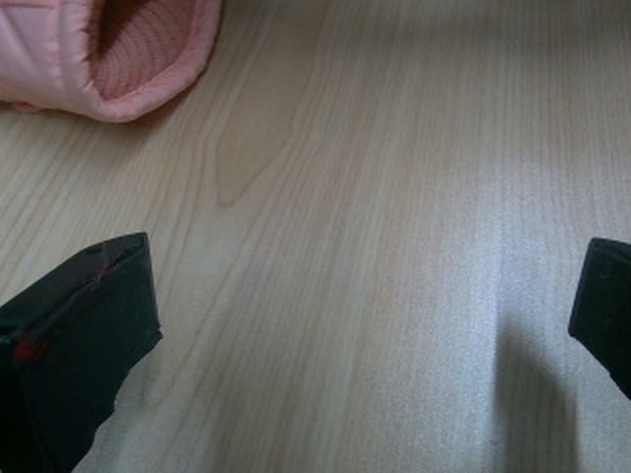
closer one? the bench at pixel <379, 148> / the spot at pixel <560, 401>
spot at pixel <560, 401>

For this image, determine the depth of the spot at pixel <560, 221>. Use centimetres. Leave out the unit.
12.2

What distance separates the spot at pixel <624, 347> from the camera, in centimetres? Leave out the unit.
7.5

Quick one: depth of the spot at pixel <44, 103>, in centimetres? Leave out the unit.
13.8

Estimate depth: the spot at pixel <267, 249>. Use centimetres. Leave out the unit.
12.4

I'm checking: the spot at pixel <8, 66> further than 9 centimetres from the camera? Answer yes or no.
yes

